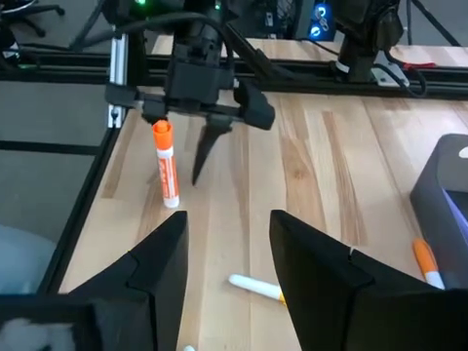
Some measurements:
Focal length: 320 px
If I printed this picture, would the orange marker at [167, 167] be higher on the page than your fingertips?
yes

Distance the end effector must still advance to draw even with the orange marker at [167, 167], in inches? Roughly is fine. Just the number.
8

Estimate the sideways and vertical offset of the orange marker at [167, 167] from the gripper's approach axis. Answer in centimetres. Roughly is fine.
left 5 and down 5

